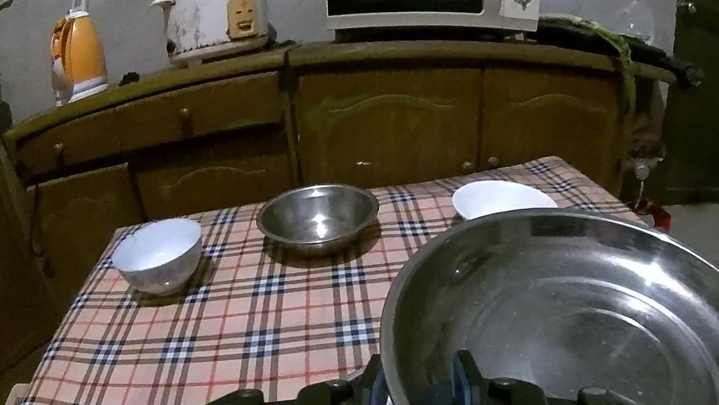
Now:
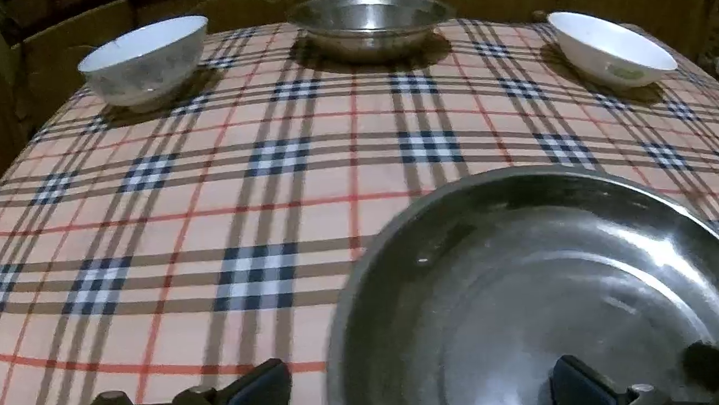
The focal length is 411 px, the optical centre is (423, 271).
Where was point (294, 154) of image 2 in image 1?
[271, 342]
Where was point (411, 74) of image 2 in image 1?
[348, 266]
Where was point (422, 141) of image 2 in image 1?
[350, 329]
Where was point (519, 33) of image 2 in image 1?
[438, 203]
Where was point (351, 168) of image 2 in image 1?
[306, 352]
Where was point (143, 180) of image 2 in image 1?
[176, 355]
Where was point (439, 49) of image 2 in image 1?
[371, 235]
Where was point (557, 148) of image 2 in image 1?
hidden
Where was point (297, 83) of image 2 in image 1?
[270, 279]
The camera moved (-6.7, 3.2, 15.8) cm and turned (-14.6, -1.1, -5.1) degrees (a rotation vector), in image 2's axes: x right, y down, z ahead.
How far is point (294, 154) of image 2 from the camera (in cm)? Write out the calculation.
In image 1: (271, 342)
Lens distortion: too large to triangulate
Estimated depth ≈ 25.1 cm
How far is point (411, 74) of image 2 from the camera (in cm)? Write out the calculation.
In image 1: (348, 266)
Lens distortion: too large to triangulate
Estimated depth ≈ 34.0 cm
